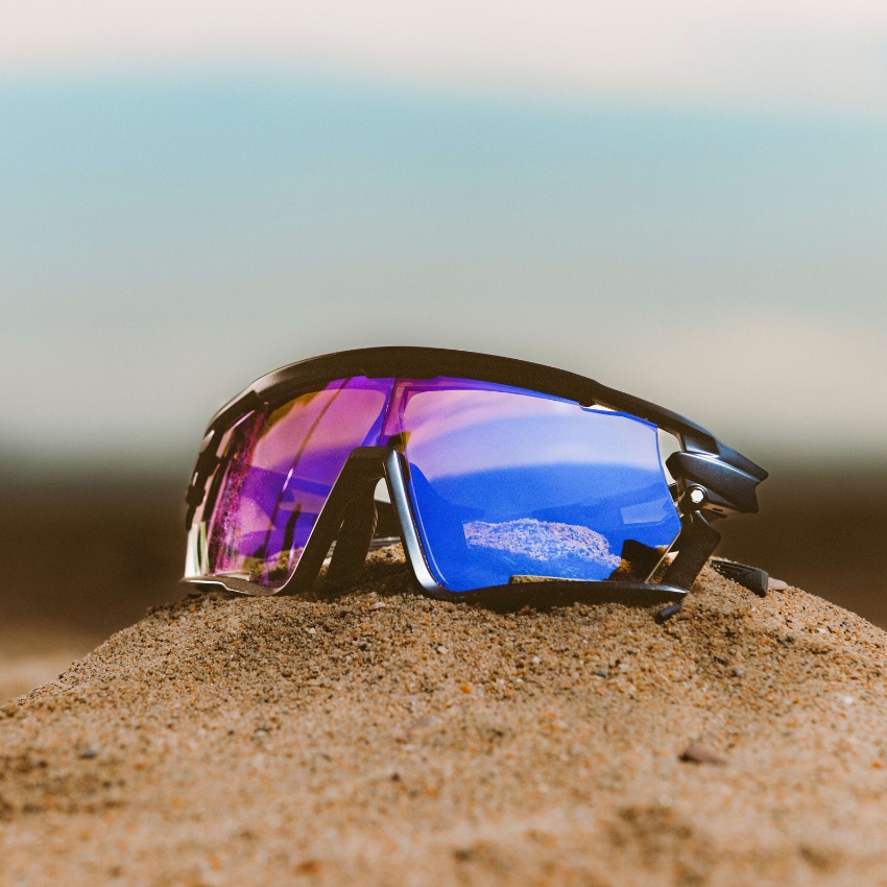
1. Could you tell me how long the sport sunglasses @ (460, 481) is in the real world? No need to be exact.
13 centimetres
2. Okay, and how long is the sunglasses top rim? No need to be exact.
13 centimetres
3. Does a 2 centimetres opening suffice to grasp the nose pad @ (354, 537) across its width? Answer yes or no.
Yes
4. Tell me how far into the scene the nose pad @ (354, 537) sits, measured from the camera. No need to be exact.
30 centimetres
